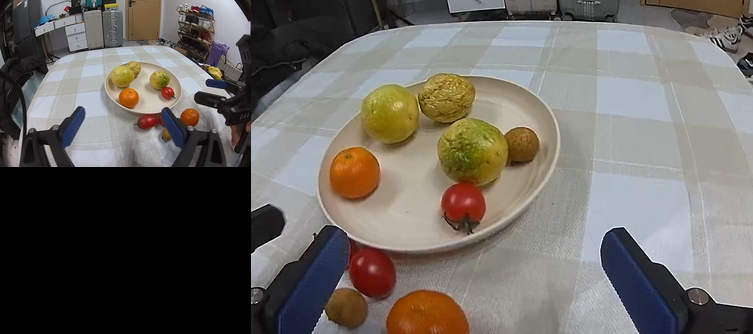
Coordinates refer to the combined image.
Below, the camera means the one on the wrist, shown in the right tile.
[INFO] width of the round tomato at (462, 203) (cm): 3.1
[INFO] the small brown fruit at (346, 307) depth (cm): 15.9
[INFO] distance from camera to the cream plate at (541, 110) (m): 0.273
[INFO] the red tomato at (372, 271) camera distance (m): 0.173
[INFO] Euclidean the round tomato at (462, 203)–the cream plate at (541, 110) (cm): 12.2
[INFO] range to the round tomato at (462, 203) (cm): 20.1
